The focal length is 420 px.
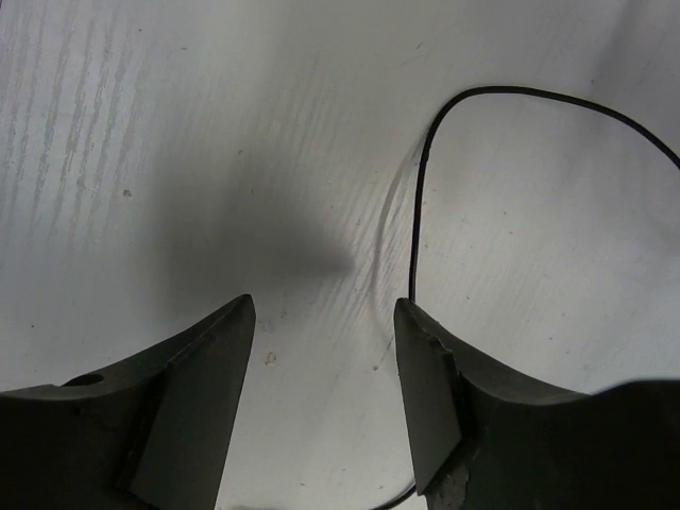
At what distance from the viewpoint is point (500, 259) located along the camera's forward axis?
18.8 cm

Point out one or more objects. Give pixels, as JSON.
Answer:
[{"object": "cable", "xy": [418, 213]}]

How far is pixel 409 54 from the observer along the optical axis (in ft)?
0.477

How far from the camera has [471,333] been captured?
19.6 centimetres

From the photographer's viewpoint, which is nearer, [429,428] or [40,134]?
[429,428]

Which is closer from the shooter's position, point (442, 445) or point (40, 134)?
point (442, 445)

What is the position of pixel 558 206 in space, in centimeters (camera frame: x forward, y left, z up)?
(18.8, -9.9, 2.5)

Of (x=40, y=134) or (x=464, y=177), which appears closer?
(x=40, y=134)

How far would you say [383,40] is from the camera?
0.141 meters

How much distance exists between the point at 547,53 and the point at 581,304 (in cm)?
12.4

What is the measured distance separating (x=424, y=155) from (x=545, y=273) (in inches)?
3.53

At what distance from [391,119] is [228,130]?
58 mm

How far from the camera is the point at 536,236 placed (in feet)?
0.622

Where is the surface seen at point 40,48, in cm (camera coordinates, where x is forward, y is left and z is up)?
(11.4, 8.3, 5.9)

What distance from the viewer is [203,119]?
13.2cm

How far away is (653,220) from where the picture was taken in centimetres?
21.0

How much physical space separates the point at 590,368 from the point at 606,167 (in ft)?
0.372

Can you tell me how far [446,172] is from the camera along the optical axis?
0.541ft
